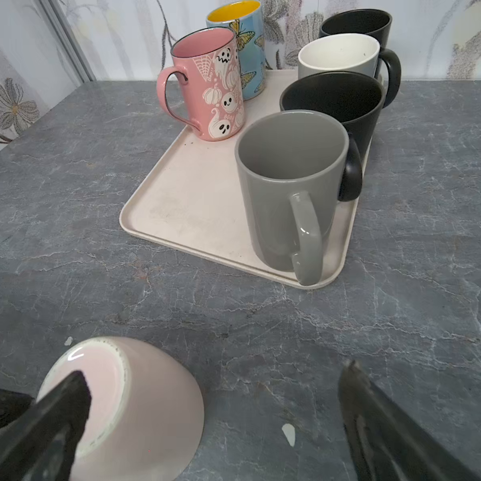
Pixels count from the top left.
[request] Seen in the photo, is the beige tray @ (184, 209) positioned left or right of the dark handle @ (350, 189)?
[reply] left
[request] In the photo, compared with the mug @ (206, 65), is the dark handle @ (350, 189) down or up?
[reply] down
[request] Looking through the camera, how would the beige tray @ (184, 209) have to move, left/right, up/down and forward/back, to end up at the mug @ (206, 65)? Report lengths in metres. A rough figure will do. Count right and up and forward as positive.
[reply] 0.03, 0.17, -0.01
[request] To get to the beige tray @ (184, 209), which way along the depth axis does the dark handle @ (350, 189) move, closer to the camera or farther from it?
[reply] farther
